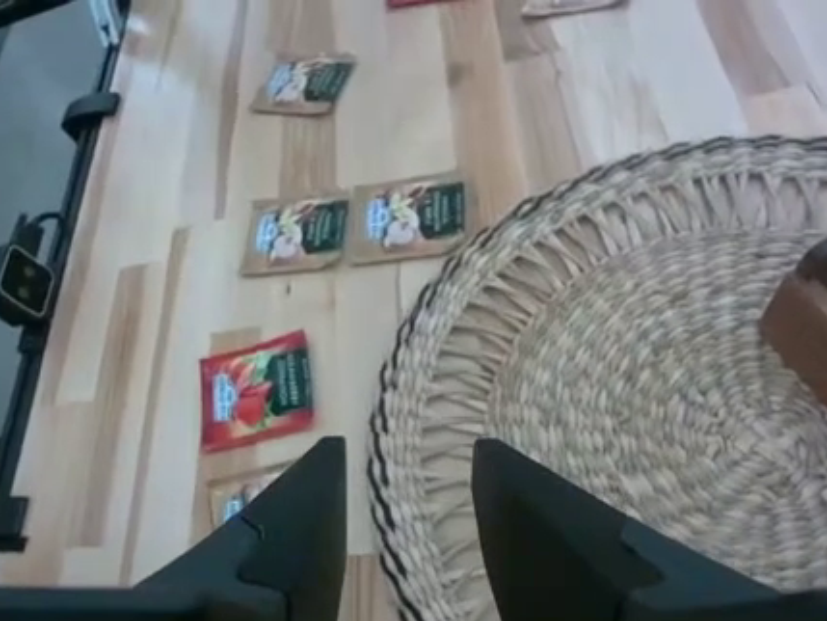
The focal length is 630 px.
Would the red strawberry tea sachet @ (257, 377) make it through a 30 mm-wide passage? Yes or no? No.
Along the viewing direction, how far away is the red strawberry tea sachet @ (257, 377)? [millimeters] Around 395 mm.
